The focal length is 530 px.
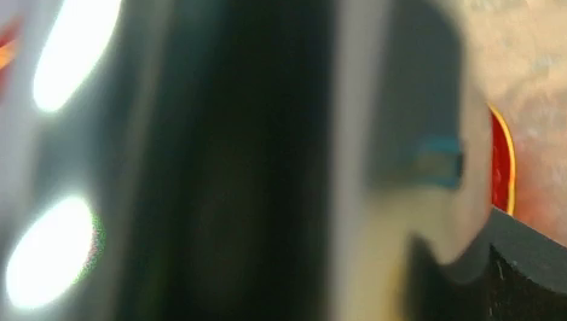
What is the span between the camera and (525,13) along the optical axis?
0.410 meters

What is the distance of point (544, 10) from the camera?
1.300 feet

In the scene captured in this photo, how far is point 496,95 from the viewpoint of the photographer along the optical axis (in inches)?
14.75

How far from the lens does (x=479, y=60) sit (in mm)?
410

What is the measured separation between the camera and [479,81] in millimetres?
395
